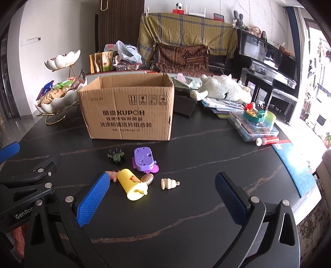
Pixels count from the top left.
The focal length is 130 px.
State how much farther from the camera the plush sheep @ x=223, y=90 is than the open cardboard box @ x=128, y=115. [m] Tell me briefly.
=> Just about 0.198 meters.
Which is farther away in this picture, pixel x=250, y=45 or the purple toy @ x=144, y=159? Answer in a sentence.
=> Pixel x=250, y=45 is the farther one.
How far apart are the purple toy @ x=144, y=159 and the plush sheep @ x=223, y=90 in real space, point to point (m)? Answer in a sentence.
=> It comes to 0.452 meters.
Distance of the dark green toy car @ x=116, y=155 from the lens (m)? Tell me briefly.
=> About 0.276 meters.
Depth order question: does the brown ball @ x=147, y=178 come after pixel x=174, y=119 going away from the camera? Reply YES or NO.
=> NO
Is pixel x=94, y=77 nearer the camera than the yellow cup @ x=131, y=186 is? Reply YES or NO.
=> NO
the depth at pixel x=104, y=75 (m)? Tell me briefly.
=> About 1.323 meters.
